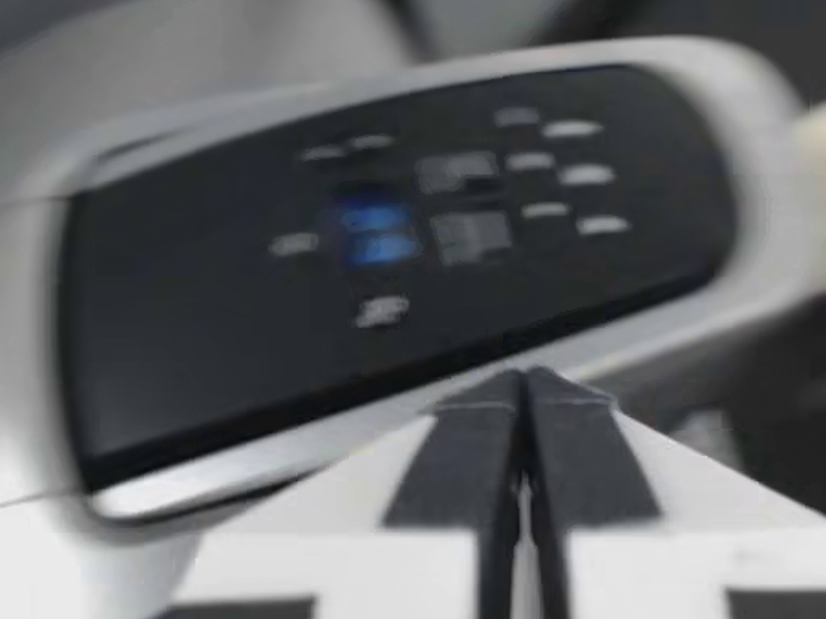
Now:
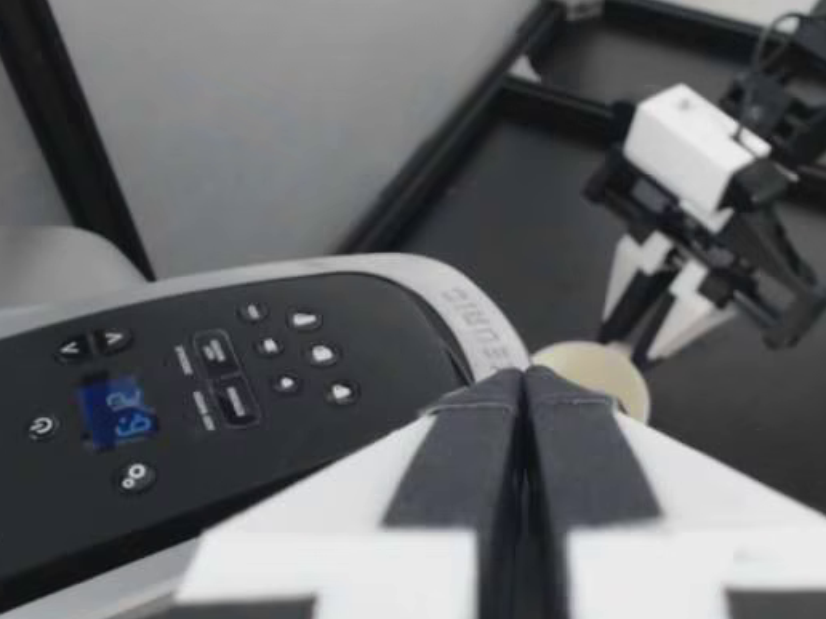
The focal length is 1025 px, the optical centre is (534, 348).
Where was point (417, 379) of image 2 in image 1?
[688, 212]
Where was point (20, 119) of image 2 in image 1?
out of view
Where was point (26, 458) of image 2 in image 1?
[282, 278]
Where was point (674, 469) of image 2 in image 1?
on the gripper
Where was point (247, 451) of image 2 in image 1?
[502, 289]
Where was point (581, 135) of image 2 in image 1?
out of view
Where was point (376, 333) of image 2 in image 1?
[647, 150]
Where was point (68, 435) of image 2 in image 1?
[321, 256]
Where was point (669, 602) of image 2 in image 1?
on the gripper
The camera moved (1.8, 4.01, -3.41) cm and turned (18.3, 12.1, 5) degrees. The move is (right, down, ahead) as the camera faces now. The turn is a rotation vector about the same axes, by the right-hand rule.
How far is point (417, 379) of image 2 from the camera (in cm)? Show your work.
Match in image 1: (688, 212)
Lens distortion: small
Corrected for the turn = (688, 212) rotated by (-18.3, -12.1, -5) degrees = (471, 540)
Parallax in y = 540 - 379 = 161 px
Pixels from centre = 540 - 348 = 192 px
Depth = (focal length * move down - pixels from centre * move ahead) / parallax = (1025 * 4.01 - 192 * (-3.41)) / 161 = (4110.25 - (-654.72)) / 161 = 4764.97 / 161 = 29.6 cm
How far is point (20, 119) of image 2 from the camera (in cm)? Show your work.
Match in image 1: out of view, so can't triangulate
Depth by eye: about 43.4 cm
